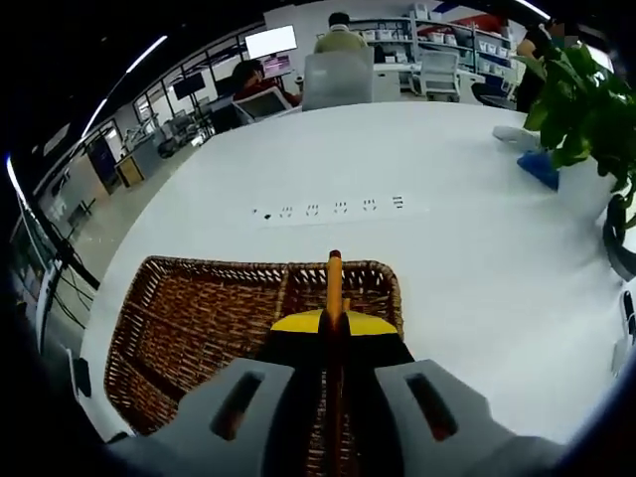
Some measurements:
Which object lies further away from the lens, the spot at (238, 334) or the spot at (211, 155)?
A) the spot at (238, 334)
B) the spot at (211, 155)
B
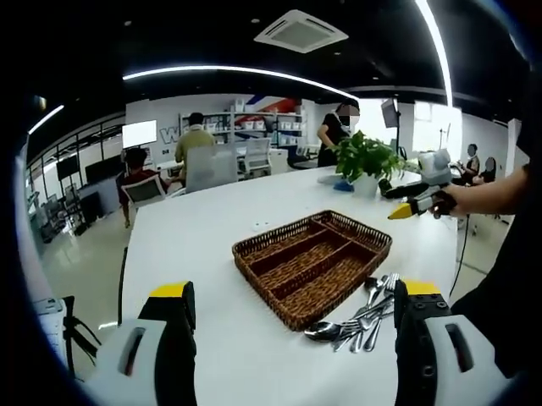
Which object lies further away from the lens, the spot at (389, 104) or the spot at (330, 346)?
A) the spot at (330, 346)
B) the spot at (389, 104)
B
